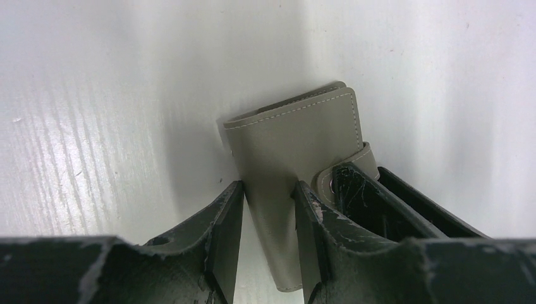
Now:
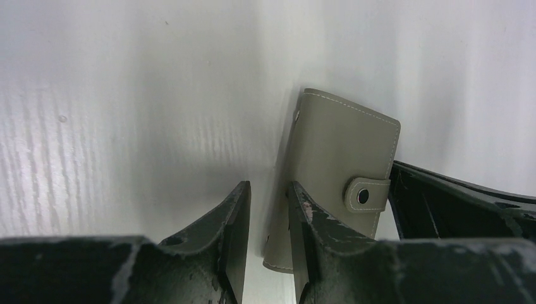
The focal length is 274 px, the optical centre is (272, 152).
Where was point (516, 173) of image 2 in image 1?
[504, 202]
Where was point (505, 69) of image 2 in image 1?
[475, 77]
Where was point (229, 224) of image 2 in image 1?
on the gripper
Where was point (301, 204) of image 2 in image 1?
on the gripper
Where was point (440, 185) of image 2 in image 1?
moved
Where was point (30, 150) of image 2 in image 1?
out of view
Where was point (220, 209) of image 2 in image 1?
on the gripper
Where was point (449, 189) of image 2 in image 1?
moved
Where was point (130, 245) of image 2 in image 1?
on the gripper
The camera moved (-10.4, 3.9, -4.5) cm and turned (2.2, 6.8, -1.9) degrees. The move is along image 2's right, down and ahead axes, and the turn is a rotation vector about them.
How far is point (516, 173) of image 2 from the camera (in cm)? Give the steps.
Match in image 1: (504, 202)
Lens distortion: small
Corrected for the turn = (504, 202) rotated by (-2.2, -6.8, 1.9) degrees = (453, 215)
Parallax in x = 453 - 516 = -63 px
Pixels from centre = 453 - 272 = 181 px
Depth = (focal length · move right - pixels from centre · move ahead) / parallax = (274 · (-10.4) - 181 · (-4.5)) / (-63) = (-2849.6 - (-814.5)) / (-63) = -2035.1 / (-63) = 32.3 cm
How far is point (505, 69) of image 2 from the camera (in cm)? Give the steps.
Match in image 1: (475, 77)
Lens distortion: small
Corrected for the turn = (475, 77) rotated by (-2.2, -6.8, 1.9) degrees = (429, 99)
Parallax in x = 429 - 505 = -76 px
Pixels from centre = 429 - 272 = 157 px
Depth = (focal length · move right - pixels from centre · move ahead) / parallax = (274 · (-10.4) - 157 · (-4.5)) / (-76) = (-2849.6 - (-706.5)) / (-76) = -2143.1 / (-76) = 28.2 cm
